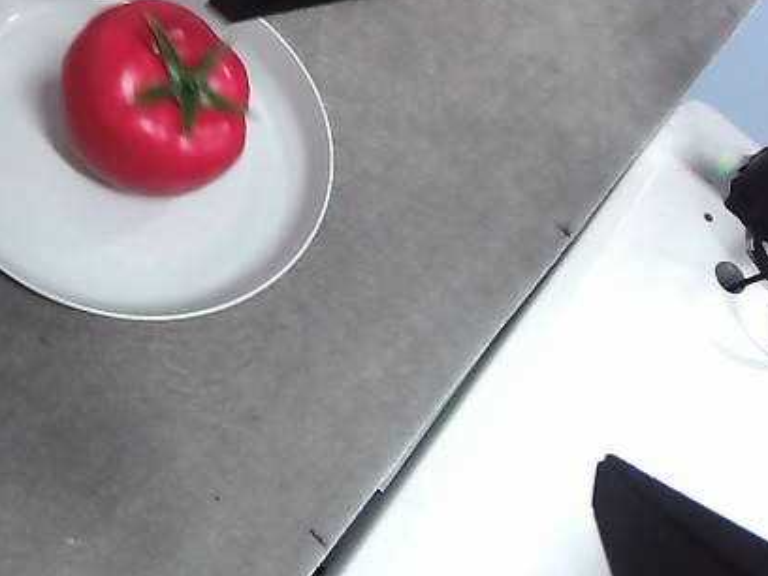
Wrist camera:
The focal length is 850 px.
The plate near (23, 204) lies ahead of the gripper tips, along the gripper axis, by 25.5 centimetres.
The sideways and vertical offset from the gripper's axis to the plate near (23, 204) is 11.3 centimetres to the left and 3.0 centimetres down.
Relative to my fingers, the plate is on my left.
